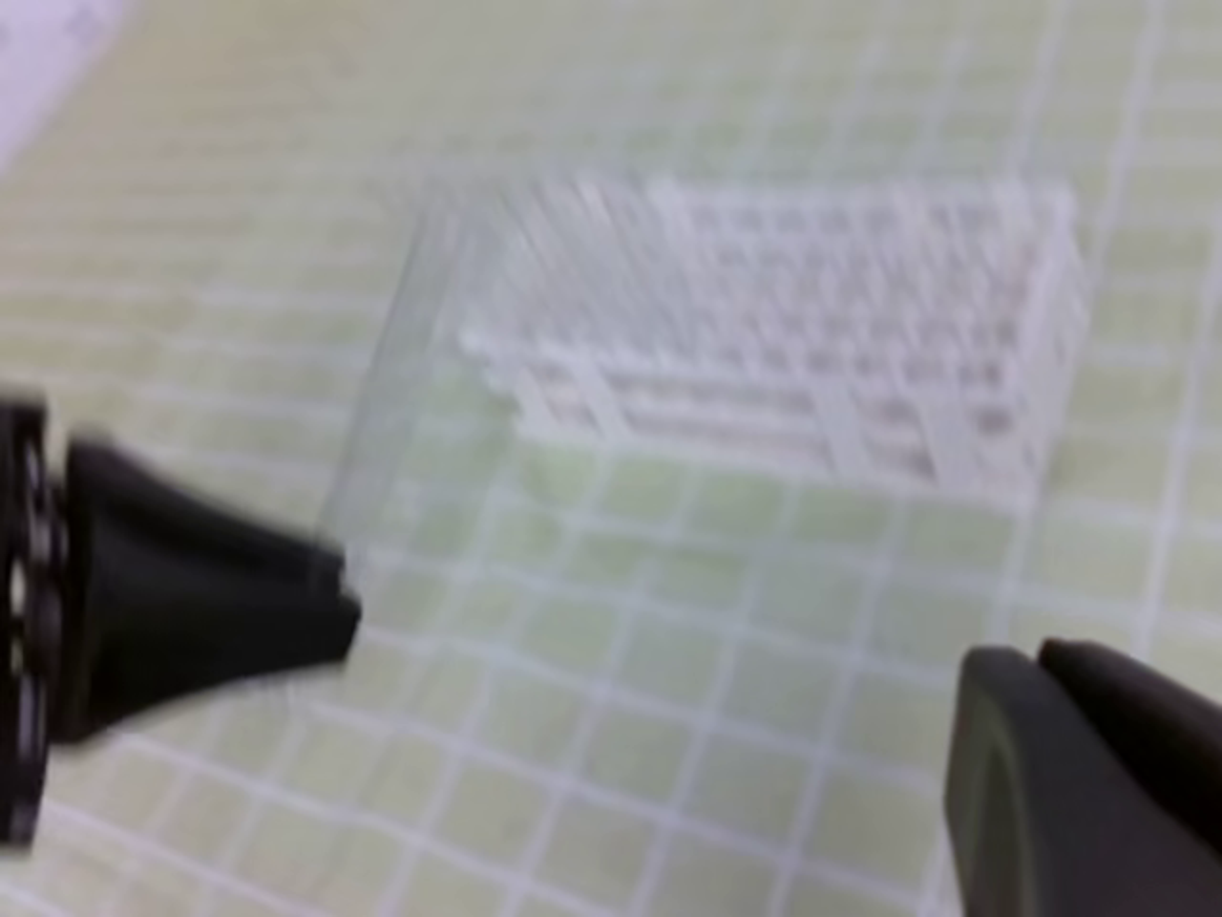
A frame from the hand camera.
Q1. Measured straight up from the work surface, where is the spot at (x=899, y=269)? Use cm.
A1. 6.4

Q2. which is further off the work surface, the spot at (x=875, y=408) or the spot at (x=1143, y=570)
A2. spot at (x=875, y=408)

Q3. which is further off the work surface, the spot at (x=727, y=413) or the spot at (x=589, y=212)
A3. spot at (x=589, y=212)

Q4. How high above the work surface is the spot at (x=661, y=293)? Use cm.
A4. 6.1

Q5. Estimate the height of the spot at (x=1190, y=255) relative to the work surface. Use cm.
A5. 0.0

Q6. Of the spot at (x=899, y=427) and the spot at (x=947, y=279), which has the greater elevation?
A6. spot at (x=947, y=279)

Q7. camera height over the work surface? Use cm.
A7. 39.8

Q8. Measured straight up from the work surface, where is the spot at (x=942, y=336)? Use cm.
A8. 6.5

